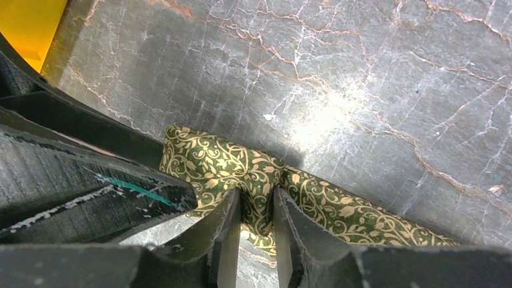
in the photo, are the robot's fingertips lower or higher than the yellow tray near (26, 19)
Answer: Lower.
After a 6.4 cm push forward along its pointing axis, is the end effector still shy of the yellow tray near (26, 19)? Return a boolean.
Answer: True
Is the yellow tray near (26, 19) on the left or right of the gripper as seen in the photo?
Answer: Left.
